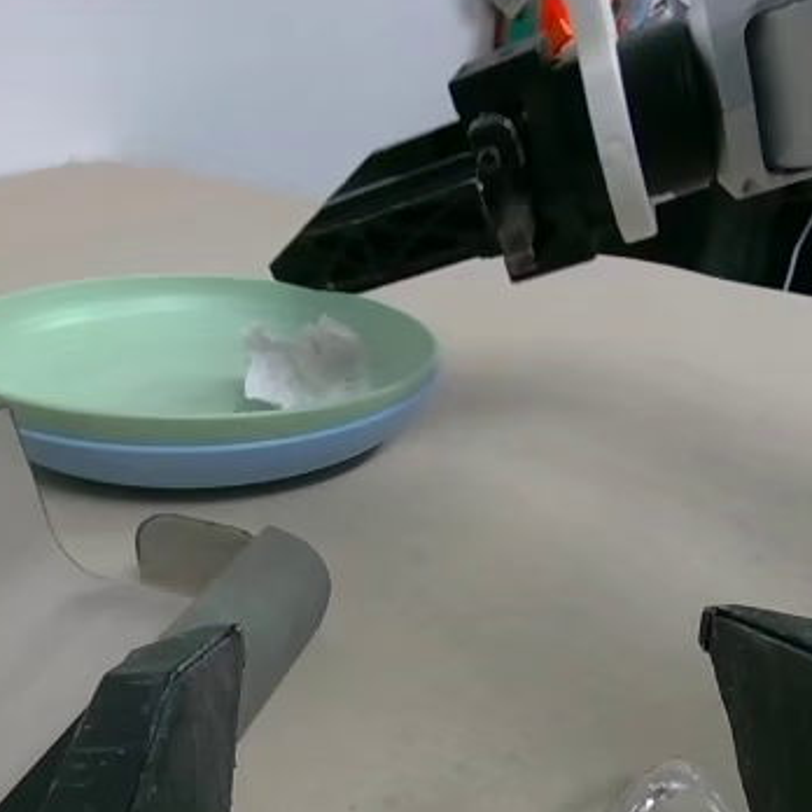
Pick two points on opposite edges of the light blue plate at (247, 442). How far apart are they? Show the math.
True size ~ 12.2 cm
Opposite edges: (50, 468), (409, 421)
Apparent size = sqrt((409 - 50)**2 + (468 - 421)**2) = 362 px
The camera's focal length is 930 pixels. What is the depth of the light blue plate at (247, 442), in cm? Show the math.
Distance from the camera = focal length * true size / apparent size = 930 * 12.2 / 362 = 31.3 cm
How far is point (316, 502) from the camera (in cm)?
29.6
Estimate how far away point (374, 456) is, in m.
0.33
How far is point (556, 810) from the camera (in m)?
0.20
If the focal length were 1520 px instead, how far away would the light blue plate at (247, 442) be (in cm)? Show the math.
Distance from the camera = focal length * true size / apparent size = 1520 * 12.2 / 362 = 51.2 cm
